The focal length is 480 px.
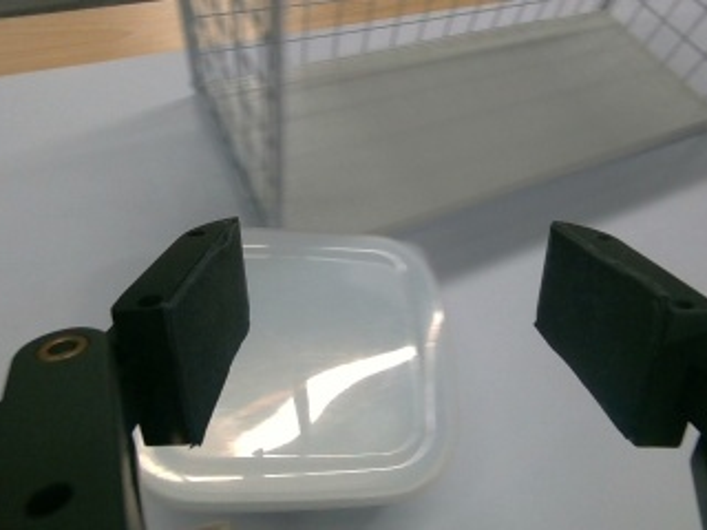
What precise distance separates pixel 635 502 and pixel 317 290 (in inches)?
7.74

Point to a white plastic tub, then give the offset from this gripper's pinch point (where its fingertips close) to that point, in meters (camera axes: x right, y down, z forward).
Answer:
(308, 365), offset (-0.030, 0.057, 0.141)

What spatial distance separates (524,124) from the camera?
0.359 meters

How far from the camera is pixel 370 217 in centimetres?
29.6

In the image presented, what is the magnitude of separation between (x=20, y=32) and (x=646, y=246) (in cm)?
49.7

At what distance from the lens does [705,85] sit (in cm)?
44.2

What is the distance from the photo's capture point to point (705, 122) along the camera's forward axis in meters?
0.395

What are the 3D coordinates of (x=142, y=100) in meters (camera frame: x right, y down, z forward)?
(-0.146, -0.114, 0.333)

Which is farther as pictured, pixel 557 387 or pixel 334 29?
pixel 334 29

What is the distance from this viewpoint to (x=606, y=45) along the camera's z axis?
0.434m

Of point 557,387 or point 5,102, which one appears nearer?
point 557,387

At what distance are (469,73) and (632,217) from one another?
167 millimetres

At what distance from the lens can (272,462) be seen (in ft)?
0.724

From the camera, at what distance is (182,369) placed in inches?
3.00

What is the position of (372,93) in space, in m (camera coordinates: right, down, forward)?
(0.014, -0.127, 0.357)

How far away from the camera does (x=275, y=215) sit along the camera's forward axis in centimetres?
28.4

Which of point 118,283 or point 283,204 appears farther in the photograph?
point 283,204

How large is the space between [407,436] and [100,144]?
0.852 feet
